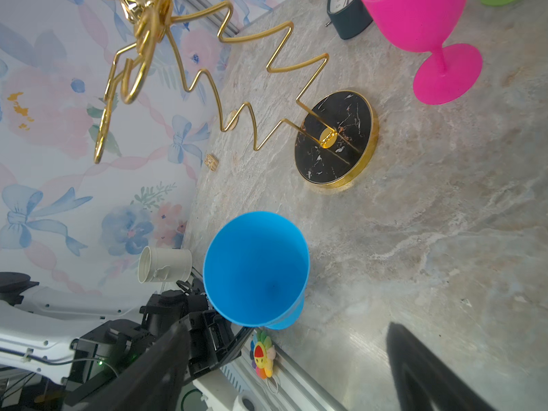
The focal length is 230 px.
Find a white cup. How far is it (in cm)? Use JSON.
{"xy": [164, 264], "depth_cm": 61.9}
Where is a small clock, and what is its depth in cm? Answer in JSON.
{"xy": [349, 16], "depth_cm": 37.8}
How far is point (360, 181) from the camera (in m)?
0.357
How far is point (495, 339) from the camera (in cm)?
22.5
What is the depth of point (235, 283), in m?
0.209
